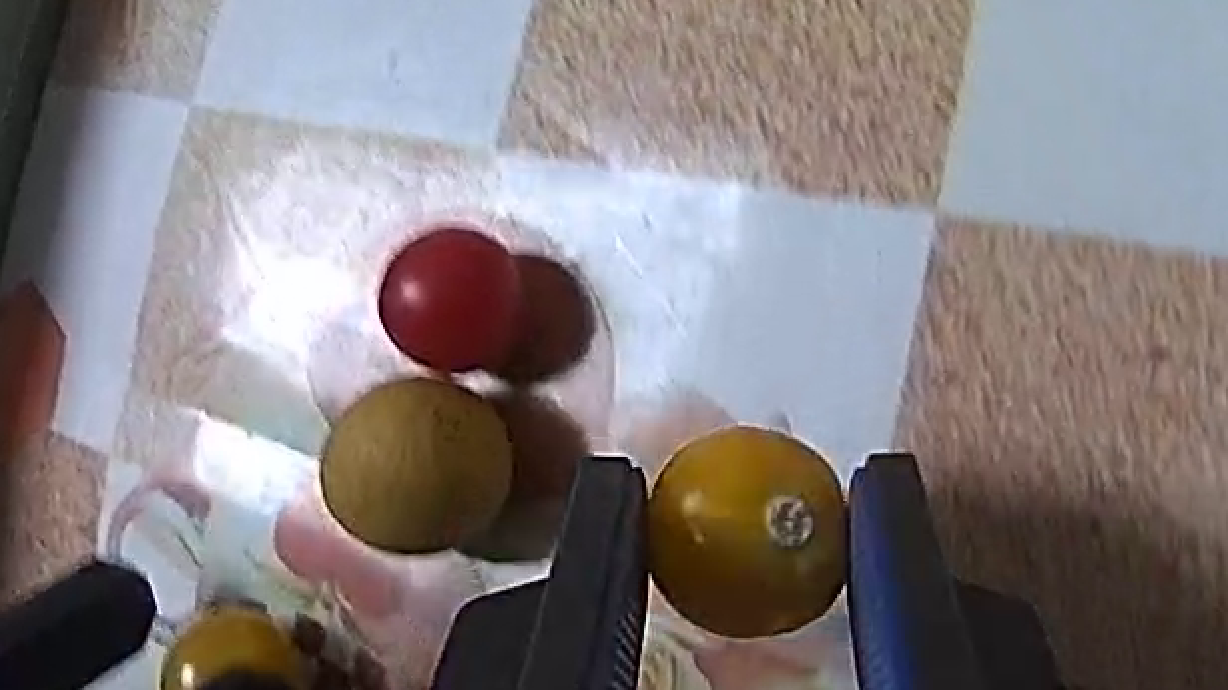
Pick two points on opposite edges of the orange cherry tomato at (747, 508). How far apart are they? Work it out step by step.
True span ≈ 2.2 cm
Endpoints: (747, 425), (747, 639)
Span in pixels = 639 - 425 = 214 px
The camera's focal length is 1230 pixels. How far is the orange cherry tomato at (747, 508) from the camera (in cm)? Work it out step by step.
Depth = focal length · true span / span in pixels = 1230 · 2.2 / 214 = 12.6 cm
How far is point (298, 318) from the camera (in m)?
0.183
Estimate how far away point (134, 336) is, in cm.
19.6
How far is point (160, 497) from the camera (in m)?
0.186
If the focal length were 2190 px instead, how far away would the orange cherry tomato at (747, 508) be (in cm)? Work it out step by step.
Depth = focal length · true span / span in pixels = 2190 · 2.2 / 214 = 22.5 cm
